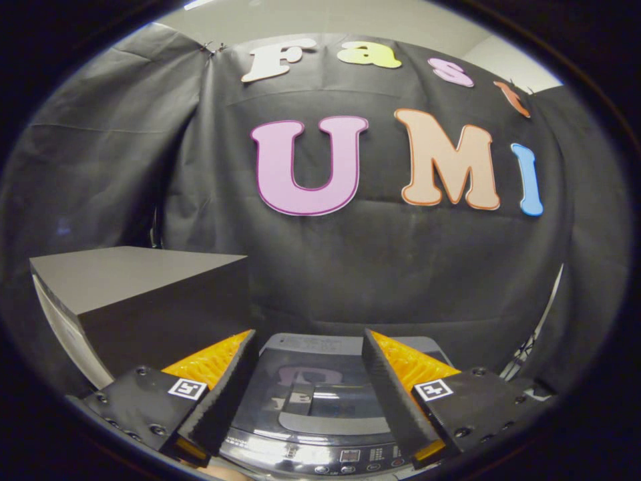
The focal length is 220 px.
pixel (x=216, y=180) camera range: 56.2 cm
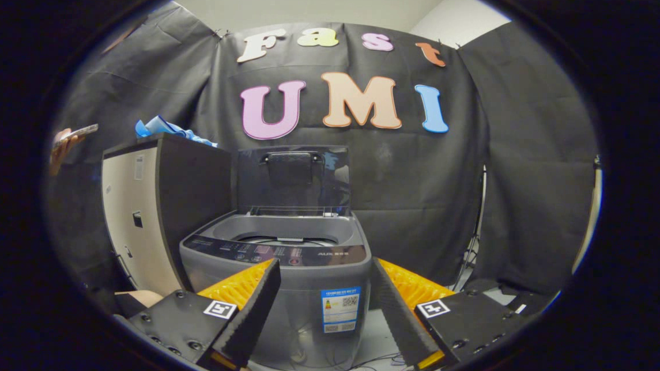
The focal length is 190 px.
pixel (x=217, y=250) camera range: 25.6 cm
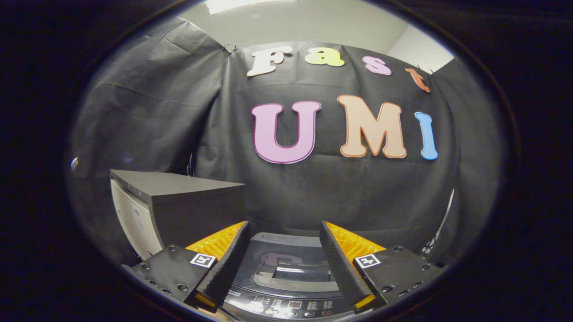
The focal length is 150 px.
pixel (x=363, y=229) camera range: 51.9 cm
